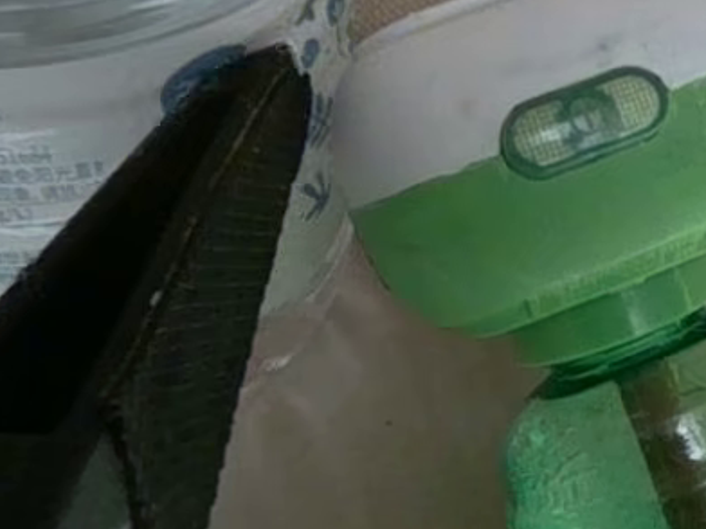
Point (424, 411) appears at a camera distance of eighteen centimetres.
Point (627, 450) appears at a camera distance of thirteen centimetres.
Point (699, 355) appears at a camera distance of fourteen centimetres.
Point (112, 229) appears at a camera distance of ten centimetres.
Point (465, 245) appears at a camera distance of thirteen centimetres.
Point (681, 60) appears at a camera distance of twelve centimetres.
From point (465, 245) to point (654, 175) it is two centimetres.
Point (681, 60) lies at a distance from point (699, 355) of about four centimetres.
